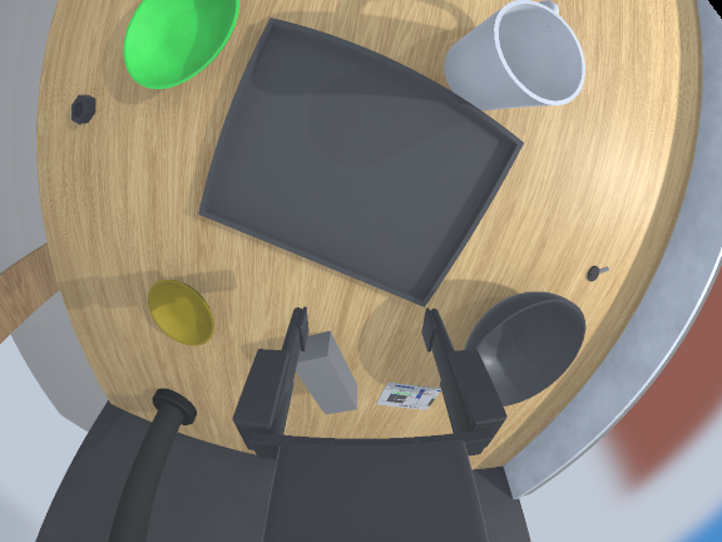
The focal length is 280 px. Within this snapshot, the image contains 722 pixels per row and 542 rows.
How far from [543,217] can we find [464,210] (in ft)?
0.332

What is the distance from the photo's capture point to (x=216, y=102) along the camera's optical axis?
0.208 metres

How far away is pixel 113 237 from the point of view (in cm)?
26.1

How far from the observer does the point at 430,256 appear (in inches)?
11.14

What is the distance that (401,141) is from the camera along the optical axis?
0.760ft

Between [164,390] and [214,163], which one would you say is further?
[164,390]

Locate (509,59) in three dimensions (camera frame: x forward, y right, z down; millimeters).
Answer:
(188, 140, -196)

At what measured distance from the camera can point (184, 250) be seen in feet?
0.902

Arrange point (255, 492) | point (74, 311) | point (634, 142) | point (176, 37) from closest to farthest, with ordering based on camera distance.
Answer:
point (176, 37) → point (634, 142) → point (74, 311) → point (255, 492)

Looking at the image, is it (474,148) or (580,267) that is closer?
(474,148)

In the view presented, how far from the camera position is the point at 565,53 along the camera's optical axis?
121 millimetres

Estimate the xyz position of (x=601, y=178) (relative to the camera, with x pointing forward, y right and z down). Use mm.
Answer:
(242, 288, -112)

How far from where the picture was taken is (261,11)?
170 mm

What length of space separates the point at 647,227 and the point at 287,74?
0.506 m

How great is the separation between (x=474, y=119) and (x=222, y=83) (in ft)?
0.766

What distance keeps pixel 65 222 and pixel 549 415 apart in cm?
93.1

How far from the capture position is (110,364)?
369 millimetres

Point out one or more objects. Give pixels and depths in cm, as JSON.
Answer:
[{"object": "tray", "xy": [355, 161], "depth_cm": 23.9}, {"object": "bowl", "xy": [528, 343], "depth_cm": 33.6}, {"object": "card", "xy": [408, 395], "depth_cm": 38.5}, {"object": "key", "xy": [596, 272], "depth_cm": 29.6}, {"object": "block", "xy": [327, 374], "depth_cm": 30.1}, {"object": "mug", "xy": [523, 53], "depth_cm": 16.4}]
